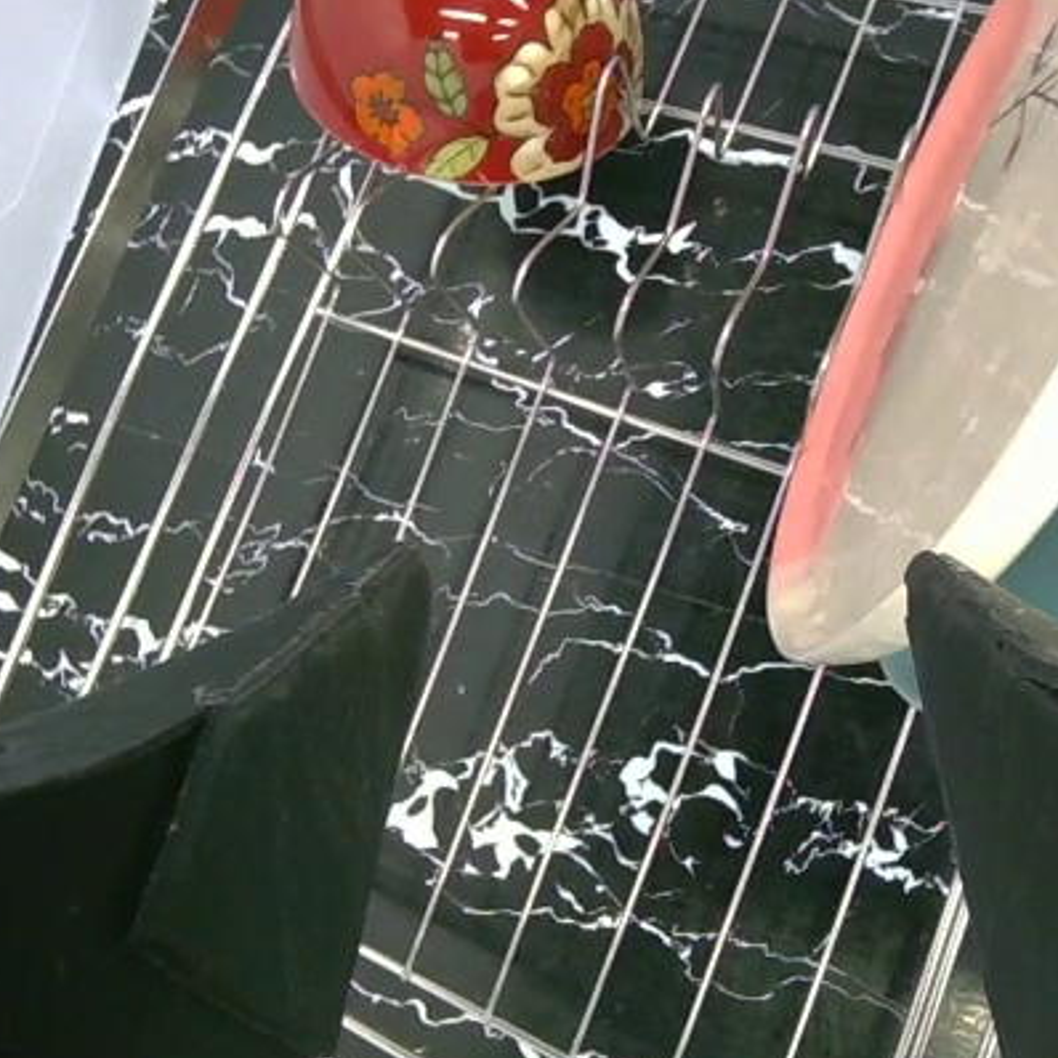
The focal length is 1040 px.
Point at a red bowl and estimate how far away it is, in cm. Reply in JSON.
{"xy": [463, 14], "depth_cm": 28.6}
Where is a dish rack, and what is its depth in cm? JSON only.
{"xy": [548, 386], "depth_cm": 38.1}
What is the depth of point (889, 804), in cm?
32.7
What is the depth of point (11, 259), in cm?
43.3
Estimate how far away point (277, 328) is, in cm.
41.7
